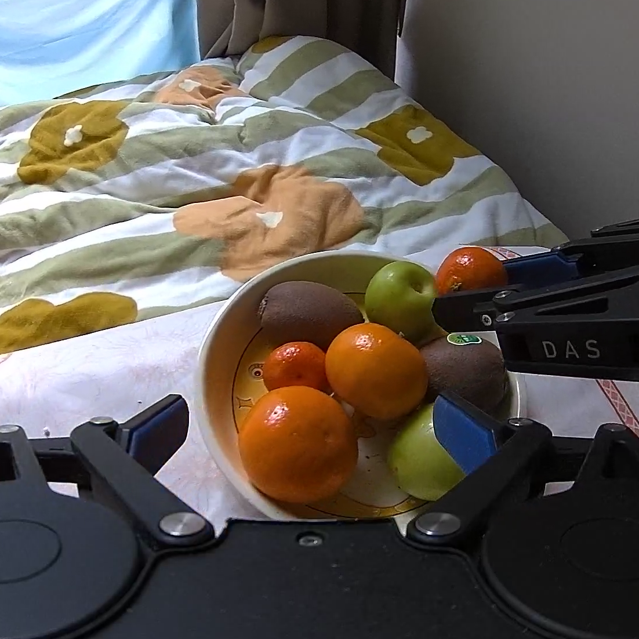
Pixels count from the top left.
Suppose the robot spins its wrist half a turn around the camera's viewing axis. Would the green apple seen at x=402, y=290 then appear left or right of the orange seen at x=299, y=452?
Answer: Left.
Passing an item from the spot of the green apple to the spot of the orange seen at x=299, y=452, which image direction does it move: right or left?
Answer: Left.
